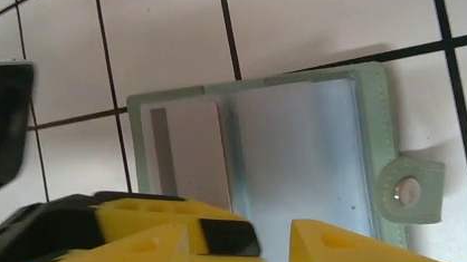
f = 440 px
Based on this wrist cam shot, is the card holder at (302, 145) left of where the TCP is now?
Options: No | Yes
No
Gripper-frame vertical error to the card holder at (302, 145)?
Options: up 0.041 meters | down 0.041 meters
down 0.041 meters
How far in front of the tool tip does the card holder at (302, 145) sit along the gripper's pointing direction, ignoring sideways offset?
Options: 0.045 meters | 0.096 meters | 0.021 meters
0.096 meters
